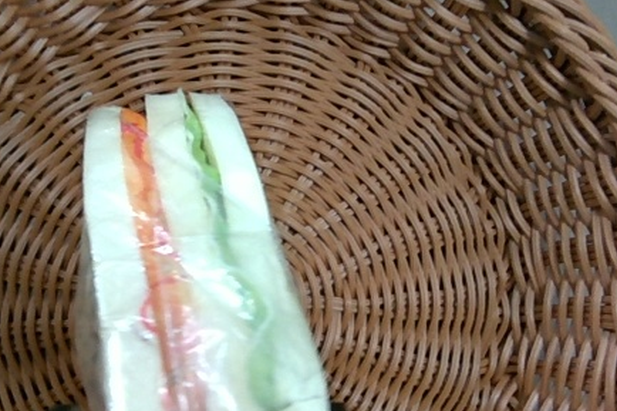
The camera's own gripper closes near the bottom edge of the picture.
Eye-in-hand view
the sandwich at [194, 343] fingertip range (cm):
4
